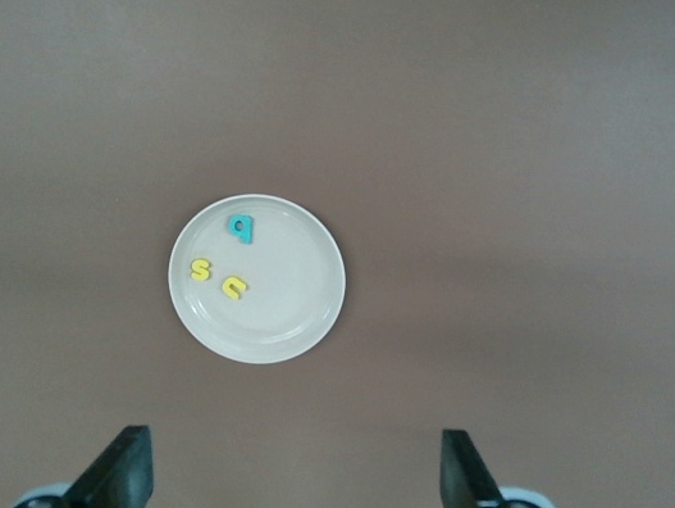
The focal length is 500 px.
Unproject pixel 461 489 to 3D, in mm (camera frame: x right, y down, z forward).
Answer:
(31, 59, 123)

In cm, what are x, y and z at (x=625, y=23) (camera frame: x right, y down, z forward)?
(30.4, -24.2, 52.2)

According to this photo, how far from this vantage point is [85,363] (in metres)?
0.60

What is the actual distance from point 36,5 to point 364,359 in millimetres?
526

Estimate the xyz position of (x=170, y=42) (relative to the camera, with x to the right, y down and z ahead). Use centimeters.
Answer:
(-17.4, -22.1, 51.8)

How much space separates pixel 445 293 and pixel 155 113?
38.5cm

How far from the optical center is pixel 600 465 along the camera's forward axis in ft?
2.14

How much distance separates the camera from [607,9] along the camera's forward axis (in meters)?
0.52

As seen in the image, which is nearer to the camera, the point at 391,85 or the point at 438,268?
the point at 391,85

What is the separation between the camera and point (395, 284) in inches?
23.10

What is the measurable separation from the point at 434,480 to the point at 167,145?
1.762 feet

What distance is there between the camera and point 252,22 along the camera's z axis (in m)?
0.52

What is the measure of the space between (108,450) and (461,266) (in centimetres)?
50.0

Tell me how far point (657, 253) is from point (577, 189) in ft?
0.43

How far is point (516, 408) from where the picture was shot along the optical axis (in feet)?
2.06

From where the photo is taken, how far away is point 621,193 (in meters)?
0.57

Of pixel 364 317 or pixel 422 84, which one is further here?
pixel 364 317

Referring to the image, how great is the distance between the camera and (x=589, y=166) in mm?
558

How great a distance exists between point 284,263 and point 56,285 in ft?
0.89

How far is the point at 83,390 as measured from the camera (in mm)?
613

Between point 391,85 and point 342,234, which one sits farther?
point 342,234
